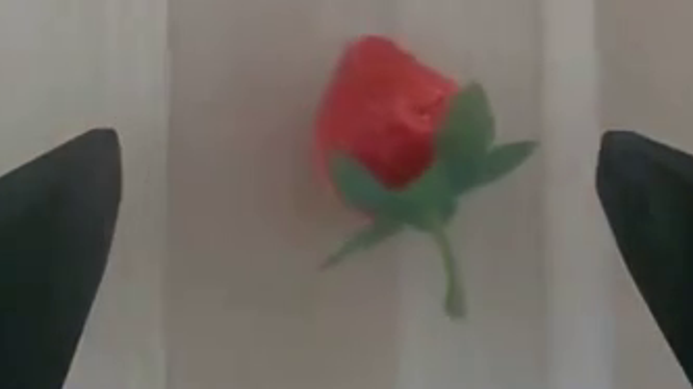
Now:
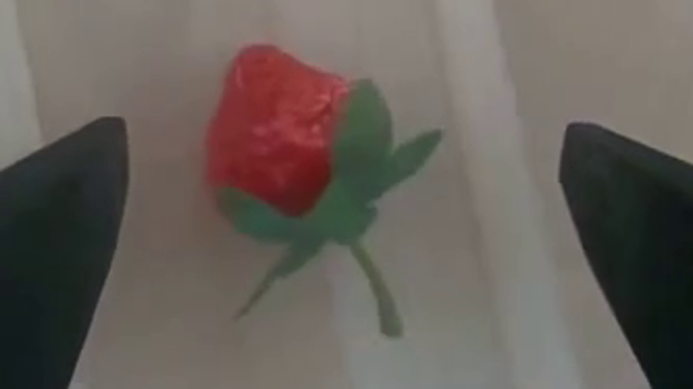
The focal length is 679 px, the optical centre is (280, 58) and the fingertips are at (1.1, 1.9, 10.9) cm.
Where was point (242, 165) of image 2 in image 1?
[353, 135]
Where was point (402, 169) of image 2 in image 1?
[493, 170]
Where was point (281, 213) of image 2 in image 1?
[381, 184]
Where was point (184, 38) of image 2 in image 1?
[312, 19]
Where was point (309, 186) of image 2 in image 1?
[412, 163]
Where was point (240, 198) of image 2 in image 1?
[347, 164]
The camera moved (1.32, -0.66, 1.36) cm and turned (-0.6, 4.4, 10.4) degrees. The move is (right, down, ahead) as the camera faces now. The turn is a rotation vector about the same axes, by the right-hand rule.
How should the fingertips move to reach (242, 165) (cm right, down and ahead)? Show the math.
In image 1: (353, 135)
Lens distortion: small
Corrected for the turn = (353, 135) rotated by (0.6, -4.4, -10.4) degrees = (313, 118)
Shift in x = 313 - 242 = 71 px
Pixels from centre = 313 - 280 = 33 px
Depth = (focal length * move right - pixels from centre * move ahead) / shift = (679 * 1.32 - 33 * 1.36) / 71 = (896.28 - 44.88) / 71 = 851.4 / 71 = 12.0 cm
Right of the camera = (x - centre x) * depth / focal length = (242 - 280) * 12.0 / 679 = -0.7 cm
Down from the camera = (y - centre y) * depth / focal length = (165 - 58) * 12.0 / 679 = 1.9 cm
Offset = (right, down, depth) - fingertips = (-0.7, 1.9, 12.0) - (1.1, 1.9, 10.9) = (-1.8, 0.0, 1.1) cm
If I closed now, would that point be between the fingertips? maybe
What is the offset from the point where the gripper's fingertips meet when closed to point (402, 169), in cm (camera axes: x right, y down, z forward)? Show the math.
In image 1: (493, 170)
Lens distortion: small
Corrected for the turn = (493, 170) rotated by (0.6, -4.4, -10.4) degrees = (453, 126)
Shift in x = 453 - 402 = 51 px
Pixels from centre = 453 - 280 = 173 px
Depth = (focal length * move right - pixels from centre * move ahead) / shift = (679 * 1.32 - 173 * 1.36) / 51 = (896.28 - 235.28) / 51 = 661 / 51 = 13.0 cm
Right of the camera = (x - centre x) * depth / focal length = (402 - 280) * 13.0 / 679 = 2.3 cm
Down from the camera = (y - centre y) * depth / focal length = (169 - 58) * 13.0 / 679 = 2.1 cm
Offset = (right, down, depth) - fingertips = (2.3, 2.1, 13.0) - (1.1, 1.9, 10.9) = (1.2, 0.2, 2.1) cm
If I closed now, would that point be between the fingertips? no
